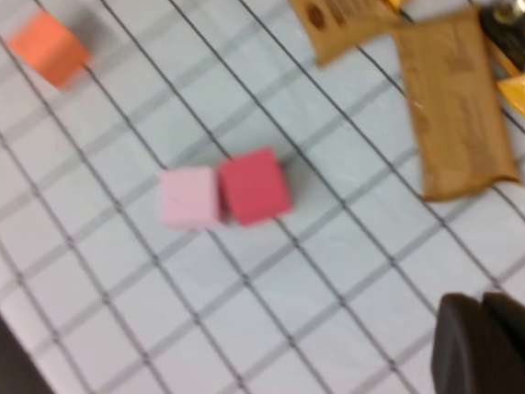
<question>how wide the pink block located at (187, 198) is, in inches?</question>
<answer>1.5</answer>
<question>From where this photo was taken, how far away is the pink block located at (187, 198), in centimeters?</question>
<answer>34.4</answer>
